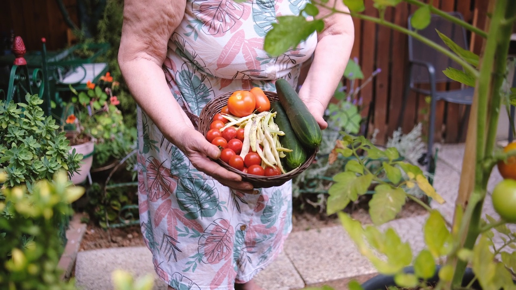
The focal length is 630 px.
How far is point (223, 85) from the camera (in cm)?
161.6
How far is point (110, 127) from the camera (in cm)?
240.3
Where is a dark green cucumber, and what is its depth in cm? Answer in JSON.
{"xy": [298, 115], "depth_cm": 152.6}
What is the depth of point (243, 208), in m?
1.67
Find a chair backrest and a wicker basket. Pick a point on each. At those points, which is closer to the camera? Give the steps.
Chair backrest: pixel (431, 52), depth ≈ 305.6 cm
Wicker basket: pixel (248, 177), depth ≈ 142.9 cm
Depths: 142.9 < 305.6
Answer: wicker basket
